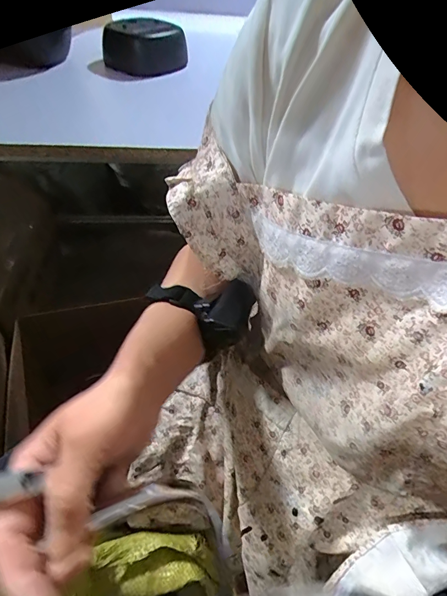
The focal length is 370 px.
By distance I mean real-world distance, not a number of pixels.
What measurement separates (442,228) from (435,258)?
1.7cm

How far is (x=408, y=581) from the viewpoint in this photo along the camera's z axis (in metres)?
0.279

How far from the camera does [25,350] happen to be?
824mm

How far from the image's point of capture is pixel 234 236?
0.958 feet

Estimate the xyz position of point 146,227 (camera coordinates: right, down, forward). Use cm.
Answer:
(-25.8, -23.4, 122.1)

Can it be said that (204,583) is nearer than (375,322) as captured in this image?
No

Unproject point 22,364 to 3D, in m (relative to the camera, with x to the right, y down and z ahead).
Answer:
(-0.463, 0.154, 0.843)

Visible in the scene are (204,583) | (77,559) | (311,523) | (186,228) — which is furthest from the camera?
(204,583)

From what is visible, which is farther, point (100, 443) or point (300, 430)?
point (300, 430)

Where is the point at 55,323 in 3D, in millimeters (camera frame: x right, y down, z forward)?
(-383, 58, 837)

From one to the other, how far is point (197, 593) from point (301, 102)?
47.1 cm

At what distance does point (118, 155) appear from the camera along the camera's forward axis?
514 millimetres

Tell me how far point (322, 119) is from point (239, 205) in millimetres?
87

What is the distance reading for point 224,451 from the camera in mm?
402

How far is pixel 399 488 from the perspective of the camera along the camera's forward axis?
0.252m

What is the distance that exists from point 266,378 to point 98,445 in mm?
191

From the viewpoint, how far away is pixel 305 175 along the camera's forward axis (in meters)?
0.228

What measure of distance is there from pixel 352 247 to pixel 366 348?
7.0 centimetres

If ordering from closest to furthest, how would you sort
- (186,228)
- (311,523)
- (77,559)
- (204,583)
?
(77,559) < (186,228) < (311,523) < (204,583)

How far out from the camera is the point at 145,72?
0.695 meters

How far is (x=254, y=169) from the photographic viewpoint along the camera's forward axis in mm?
253

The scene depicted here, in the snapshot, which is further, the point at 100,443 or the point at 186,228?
the point at 186,228

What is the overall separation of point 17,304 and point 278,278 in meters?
1.050
